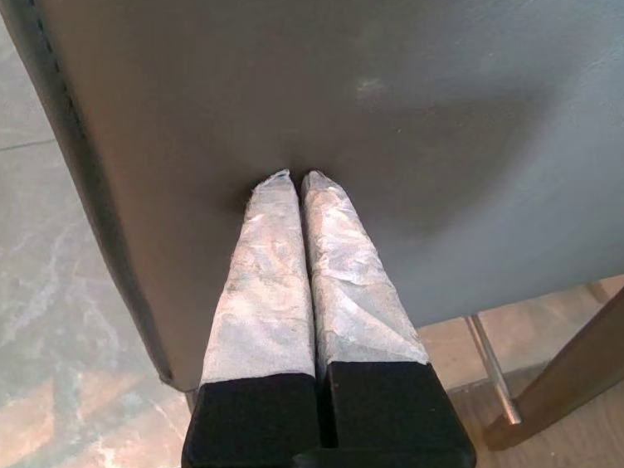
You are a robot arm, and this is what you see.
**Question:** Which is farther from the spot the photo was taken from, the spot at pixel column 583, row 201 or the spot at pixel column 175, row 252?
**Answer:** the spot at pixel column 583, row 201

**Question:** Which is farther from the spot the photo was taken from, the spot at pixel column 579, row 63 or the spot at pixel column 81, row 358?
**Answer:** the spot at pixel column 81, row 358

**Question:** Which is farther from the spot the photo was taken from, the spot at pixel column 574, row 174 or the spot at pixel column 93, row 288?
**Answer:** the spot at pixel column 93, row 288

